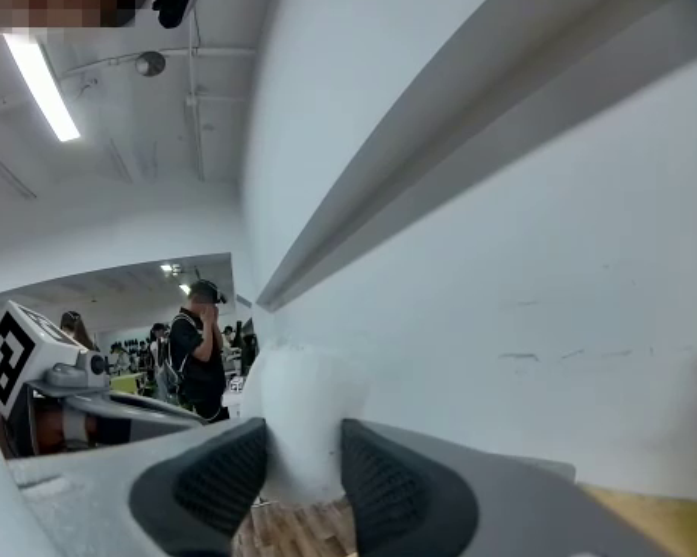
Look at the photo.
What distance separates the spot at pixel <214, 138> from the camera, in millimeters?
Approx. 2008 millimeters.
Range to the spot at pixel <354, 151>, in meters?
Approx. 0.569 meters.
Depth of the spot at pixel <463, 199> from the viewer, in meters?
Approx. 0.523 meters.
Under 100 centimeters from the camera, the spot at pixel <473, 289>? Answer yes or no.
Yes.
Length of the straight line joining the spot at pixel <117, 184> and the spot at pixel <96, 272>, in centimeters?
Approx. 115.6 centimeters.
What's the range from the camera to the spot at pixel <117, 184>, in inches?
Approx. 73.4 inches.
